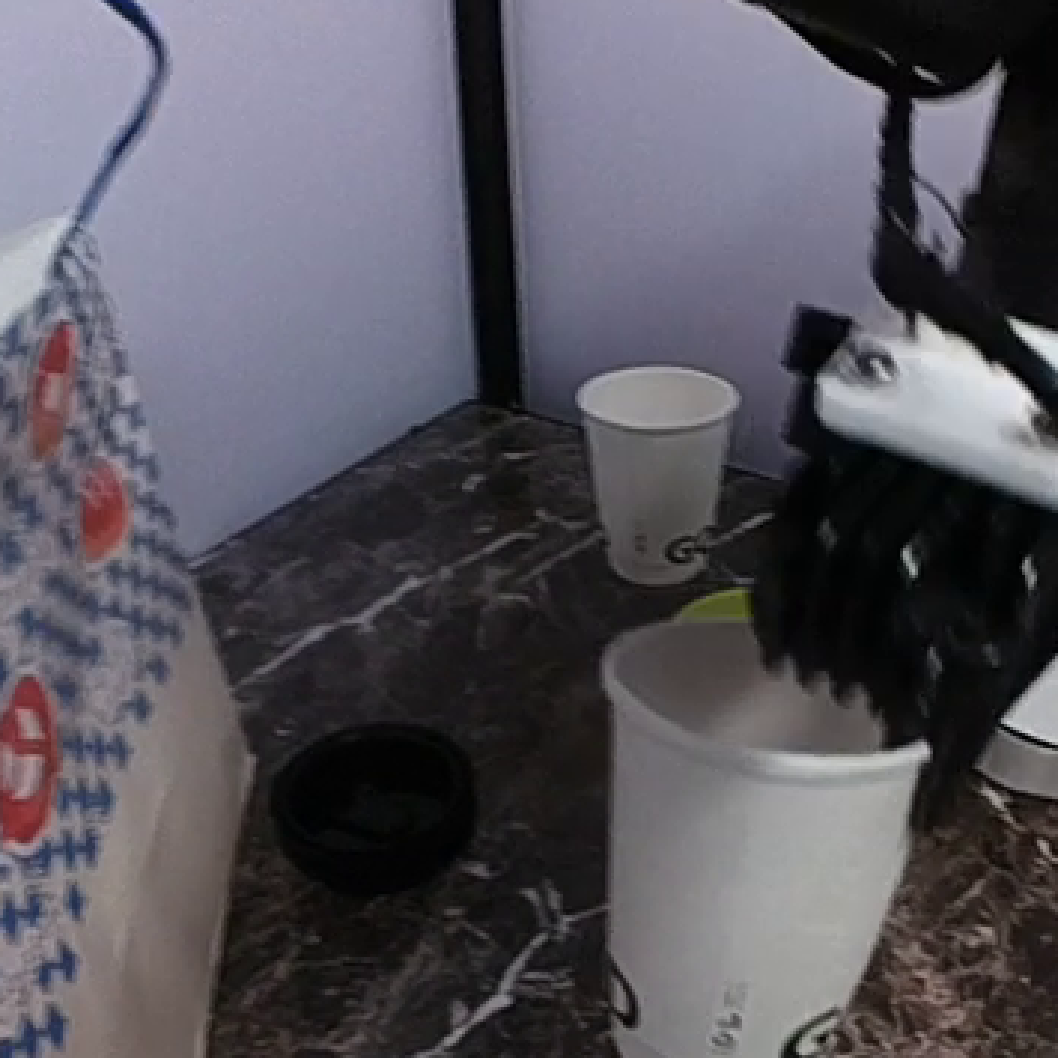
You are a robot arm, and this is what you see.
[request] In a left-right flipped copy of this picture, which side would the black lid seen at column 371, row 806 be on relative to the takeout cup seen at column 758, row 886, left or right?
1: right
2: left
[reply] 1: right
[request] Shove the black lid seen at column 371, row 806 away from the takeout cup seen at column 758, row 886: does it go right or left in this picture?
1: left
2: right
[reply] 1: left
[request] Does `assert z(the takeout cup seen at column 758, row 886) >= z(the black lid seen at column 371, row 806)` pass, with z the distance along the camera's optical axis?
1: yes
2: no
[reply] 2: no
